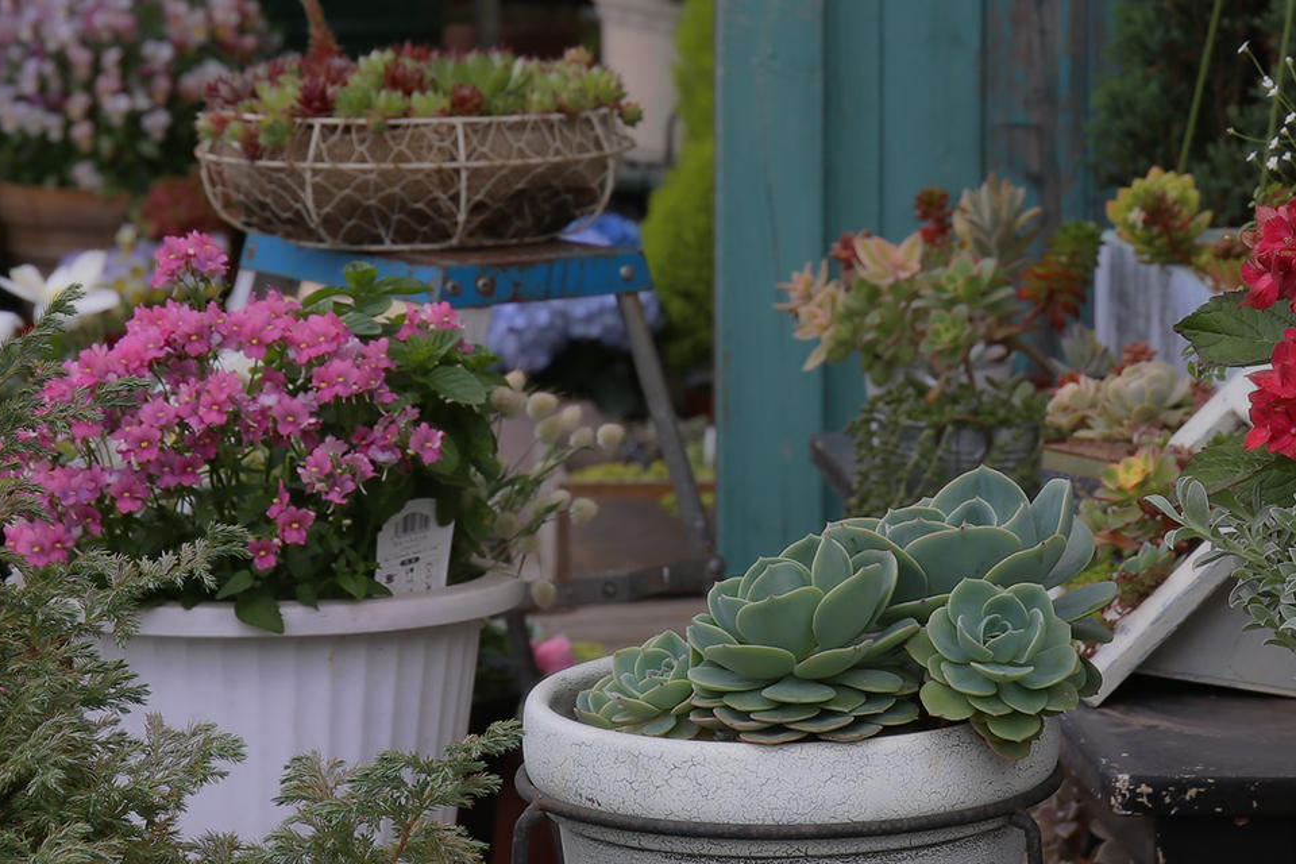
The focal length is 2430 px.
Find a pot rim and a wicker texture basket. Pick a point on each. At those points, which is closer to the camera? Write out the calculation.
Pot rim: at (762, 768), depth ≈ 116.0 cm
Wicker texture basket: at (420, 180), depth ≈ 220.3 cm
Compare the depths: 116.0 < 220.3
Closer: pot rim
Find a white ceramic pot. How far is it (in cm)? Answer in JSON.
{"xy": [313, 686], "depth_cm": 162.7}
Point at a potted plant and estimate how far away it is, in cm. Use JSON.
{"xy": [311, 512], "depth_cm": 159.5}
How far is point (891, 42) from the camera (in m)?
2.861
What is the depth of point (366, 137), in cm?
218.8
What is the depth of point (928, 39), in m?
2.863
